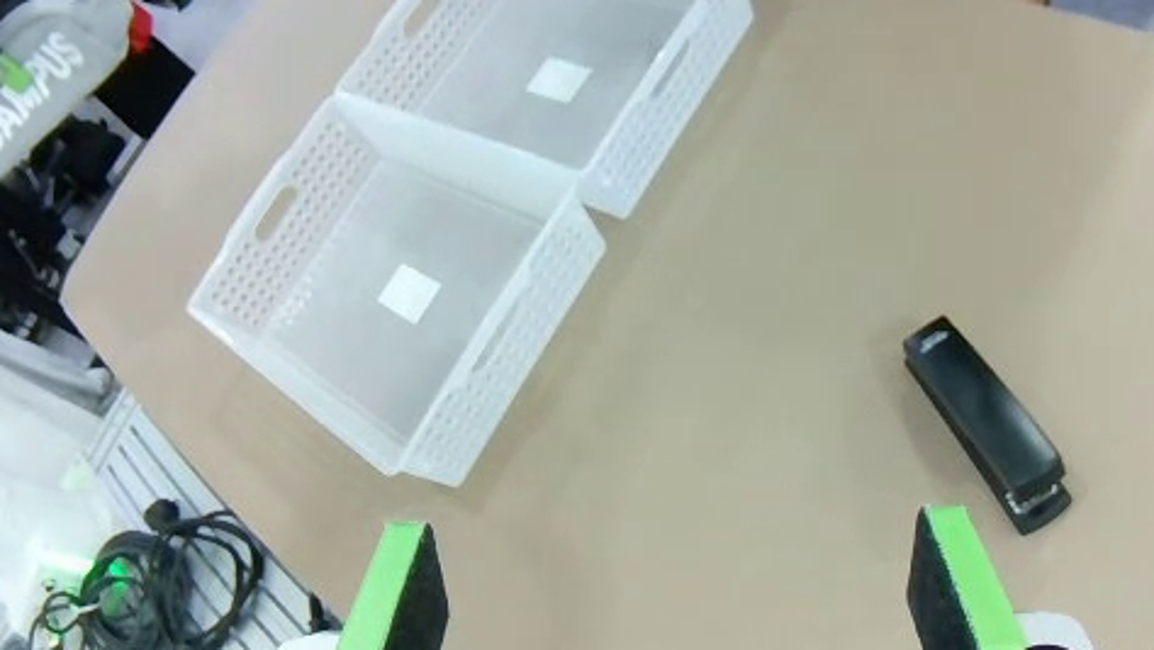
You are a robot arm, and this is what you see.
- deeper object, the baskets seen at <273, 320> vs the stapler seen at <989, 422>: the baskets
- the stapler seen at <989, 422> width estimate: 0.034 m
